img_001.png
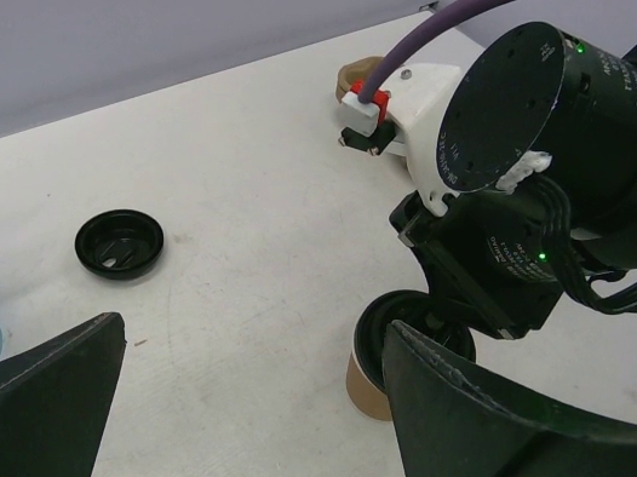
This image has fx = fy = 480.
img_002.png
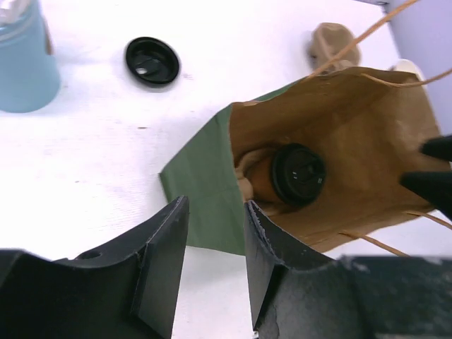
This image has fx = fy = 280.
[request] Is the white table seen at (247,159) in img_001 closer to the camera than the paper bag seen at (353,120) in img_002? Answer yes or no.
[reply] no
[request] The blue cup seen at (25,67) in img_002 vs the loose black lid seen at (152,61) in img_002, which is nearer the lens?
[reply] blue cup
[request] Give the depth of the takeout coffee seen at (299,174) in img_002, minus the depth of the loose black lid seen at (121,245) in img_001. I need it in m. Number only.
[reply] -0.141
